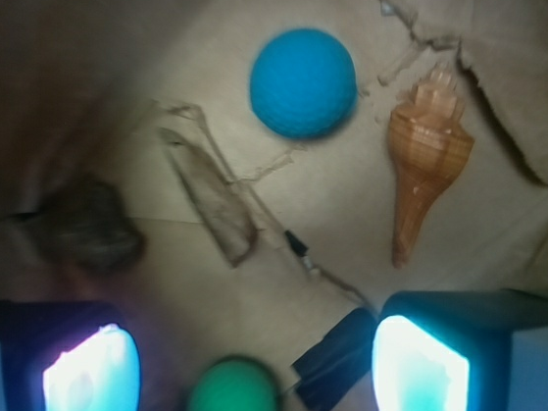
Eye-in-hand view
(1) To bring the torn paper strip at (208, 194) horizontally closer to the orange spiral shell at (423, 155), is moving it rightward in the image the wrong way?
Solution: no
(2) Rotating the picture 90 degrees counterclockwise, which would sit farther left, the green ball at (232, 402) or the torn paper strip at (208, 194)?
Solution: the torn paper strip
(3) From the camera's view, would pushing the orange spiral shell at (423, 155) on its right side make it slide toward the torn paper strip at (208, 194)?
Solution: yes
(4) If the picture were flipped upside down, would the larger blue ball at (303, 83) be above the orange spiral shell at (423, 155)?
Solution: no
